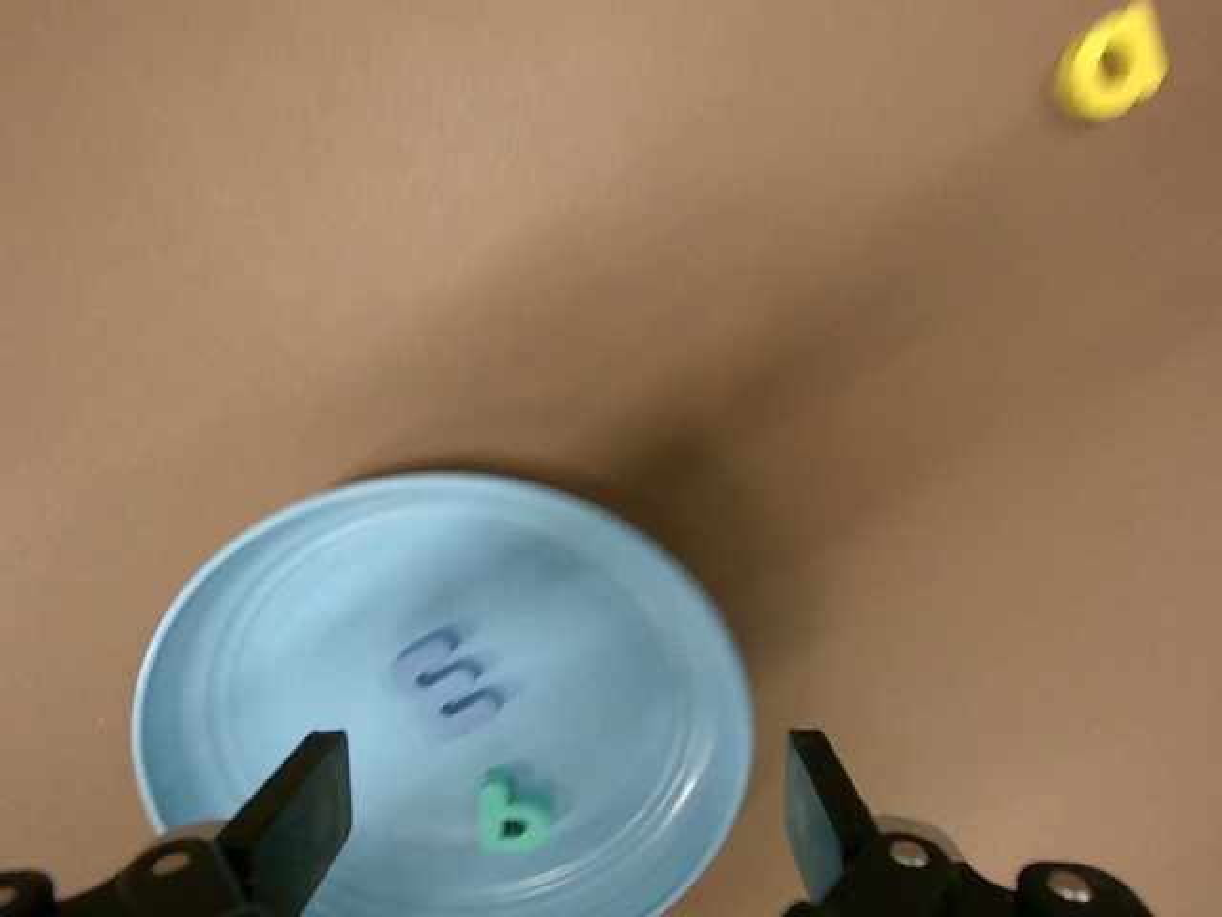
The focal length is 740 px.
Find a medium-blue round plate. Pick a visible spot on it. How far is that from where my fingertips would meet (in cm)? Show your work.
Where the fingertips would meet: pixel (570, 746), depth ≈ 16.4 cm
Medium-blue round plate: pixel (230, 633), depth ≈ 23.6 cm
Forward = object depth − fingertip depth = 23.6 − 16.4 = 7.2 cm
Right of the fingertips ≈ -11.4 cm
Down from the fingertips ≈ -0.9 cm
Straight-line distance = √(forward² + right² + down²) = √(7.2² + (-11.4)² + (-0.9)²) = 13.5 cm
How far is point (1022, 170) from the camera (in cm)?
22.5
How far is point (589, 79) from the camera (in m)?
0.209
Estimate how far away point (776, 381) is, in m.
0.238
